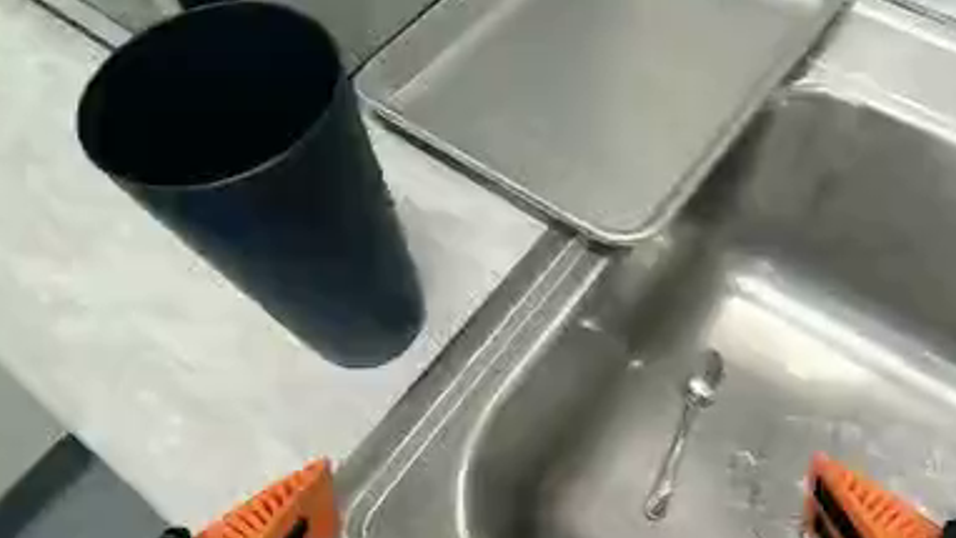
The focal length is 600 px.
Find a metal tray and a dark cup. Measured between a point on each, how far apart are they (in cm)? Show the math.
Metal tray: at (596, 66), depth ≈ 44.6 cm
Dark cup: at (223, 116), depth ≈ 25.3 cm
Gap across the image ≈ 20.0 cm
Depth gap = 44.6 − 25.3 = 19.3 cm
Total distance = √(gap across the image² + depth gap²) = √(20.0² + 19.3²) = 27.8 cm
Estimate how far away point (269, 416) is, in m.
0.333
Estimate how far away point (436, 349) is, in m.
0.347
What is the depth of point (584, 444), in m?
0.516
